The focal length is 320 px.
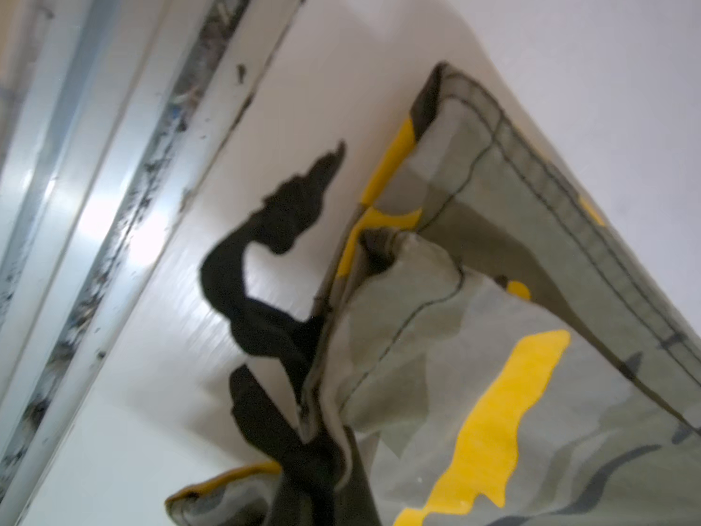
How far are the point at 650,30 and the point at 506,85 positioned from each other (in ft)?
0.135

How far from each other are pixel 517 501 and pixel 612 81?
0.162 metres

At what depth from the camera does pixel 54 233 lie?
0.132 m

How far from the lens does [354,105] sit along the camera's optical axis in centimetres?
8.9

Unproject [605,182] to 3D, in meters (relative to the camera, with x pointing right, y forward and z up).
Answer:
(0.084, 0.114, 0.025)

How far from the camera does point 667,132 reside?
11.1 centimetres

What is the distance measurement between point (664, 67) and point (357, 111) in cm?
9.1

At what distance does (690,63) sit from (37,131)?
0.225 meters

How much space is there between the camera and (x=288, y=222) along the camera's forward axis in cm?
10.0

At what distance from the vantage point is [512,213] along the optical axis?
10.4 cm

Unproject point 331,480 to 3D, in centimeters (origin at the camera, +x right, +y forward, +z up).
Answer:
(-0.5, 7.0, -4.5)

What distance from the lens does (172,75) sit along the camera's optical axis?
95 millimetres

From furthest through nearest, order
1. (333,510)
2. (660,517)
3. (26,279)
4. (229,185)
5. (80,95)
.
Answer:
1. (660,517)
2. (26,279)
3. (80,95)
4. (229,185)
5. (333,510)

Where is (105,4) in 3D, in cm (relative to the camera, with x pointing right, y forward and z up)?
(-8.7, 10.4, 8.5)

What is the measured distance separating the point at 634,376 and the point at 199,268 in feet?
0.571

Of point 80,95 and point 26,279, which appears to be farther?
point 26,279

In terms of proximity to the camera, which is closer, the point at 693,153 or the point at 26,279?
the point at 693,153

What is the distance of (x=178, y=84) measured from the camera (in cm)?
9.6

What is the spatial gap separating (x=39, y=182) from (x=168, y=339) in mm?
88

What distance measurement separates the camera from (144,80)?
0.094 m

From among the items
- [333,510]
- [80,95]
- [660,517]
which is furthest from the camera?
[660,517]

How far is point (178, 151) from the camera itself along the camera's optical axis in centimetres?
10.3

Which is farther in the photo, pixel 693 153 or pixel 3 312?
pixel 3 312
